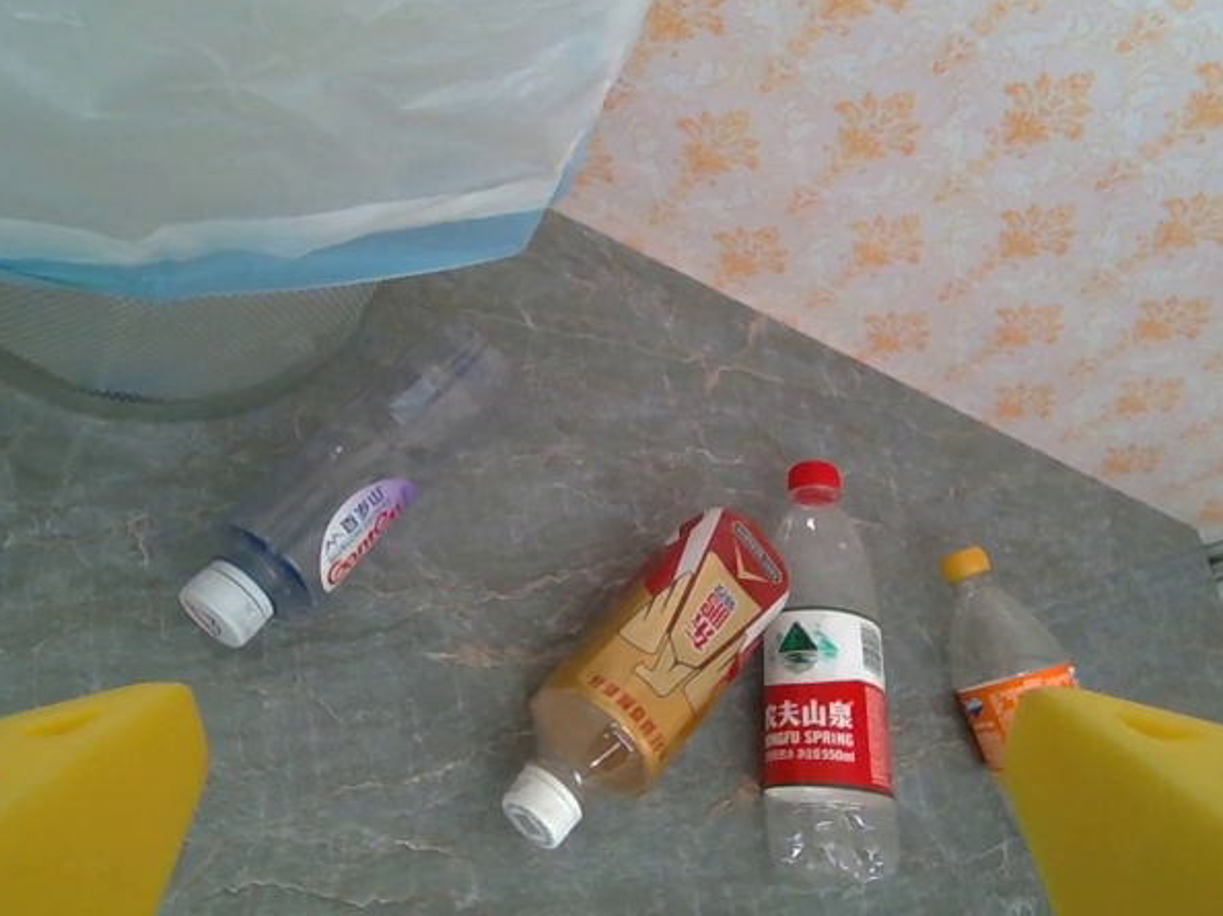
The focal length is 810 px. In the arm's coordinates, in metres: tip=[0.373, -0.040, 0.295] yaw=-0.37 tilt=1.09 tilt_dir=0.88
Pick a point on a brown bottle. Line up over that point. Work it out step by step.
Brown bottle: pixel (618, 709)
Spot straight below the gripper: (225, 858)
Offset right in the image ≈ 0.135 m
Offset up in the image ≈ 0.057 m
Image right, in the arm's axes = (cos(yaw), sin(yaw)) = (cos(-0.37), sin(-0.37)) = (0.932, -0.362)
Image up, in the arm's axes = (-sin(yaw), cos(yaw)) = (0.362, 0.932)
Move = offset right × image right + offset up × image up = 0.135 × (0.932, -0.362) + 0.057 × (0.362, 0.932) = (0.146, 0.004) m
Goal = tip + move = (0.373, -0.040) + (0.146, 0.004) = (0.519, -0.036) m
Length of the move = √(0.146² + 0.004²) = 0.146 m
Lined up before the move (within 0.02 m)? 0.146 ≥ 0.02, so no
